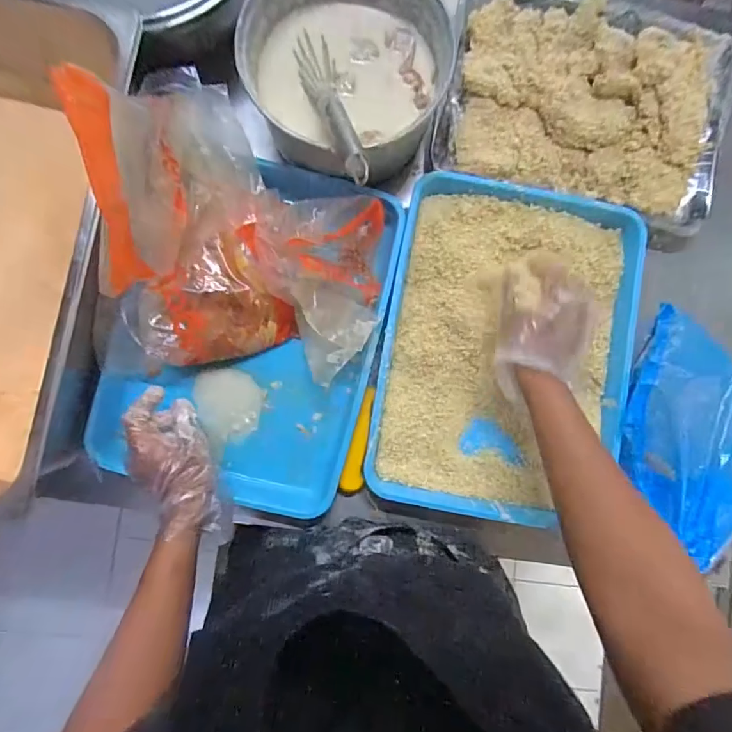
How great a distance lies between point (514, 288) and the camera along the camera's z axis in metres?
0.508

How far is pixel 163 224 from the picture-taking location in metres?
0.460

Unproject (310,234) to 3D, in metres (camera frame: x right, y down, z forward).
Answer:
(-0.058, -0.137, 0.481)

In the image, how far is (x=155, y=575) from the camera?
0.441m

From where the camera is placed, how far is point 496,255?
59.1cm

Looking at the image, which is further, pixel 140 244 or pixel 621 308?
pixel 621 308

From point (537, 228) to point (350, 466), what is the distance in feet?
1.242

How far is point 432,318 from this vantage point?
589mm

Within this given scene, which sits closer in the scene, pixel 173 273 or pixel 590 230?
pixel 173 273

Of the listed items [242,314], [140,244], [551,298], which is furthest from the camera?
[242,314]

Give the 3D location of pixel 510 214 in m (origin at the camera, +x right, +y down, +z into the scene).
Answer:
(0.183, -0.193, 0.587)

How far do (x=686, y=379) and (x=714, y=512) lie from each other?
6.32 inches

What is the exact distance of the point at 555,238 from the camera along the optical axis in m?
0.586

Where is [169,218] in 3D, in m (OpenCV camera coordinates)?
(-0.199, -0.149, 0.468)

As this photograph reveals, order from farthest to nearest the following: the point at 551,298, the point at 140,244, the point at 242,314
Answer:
the point at 242,314
the point at 551,298
the point at 140,244

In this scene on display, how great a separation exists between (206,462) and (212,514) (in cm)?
5.5

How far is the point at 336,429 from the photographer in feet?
1.936

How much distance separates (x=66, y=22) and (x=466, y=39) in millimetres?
476

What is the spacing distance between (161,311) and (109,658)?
333mm

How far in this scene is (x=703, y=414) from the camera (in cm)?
55.1

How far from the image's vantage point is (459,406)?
23.09 inches

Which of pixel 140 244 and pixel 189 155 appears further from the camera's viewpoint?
pixel 189 155

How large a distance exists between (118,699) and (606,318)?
2.159ft
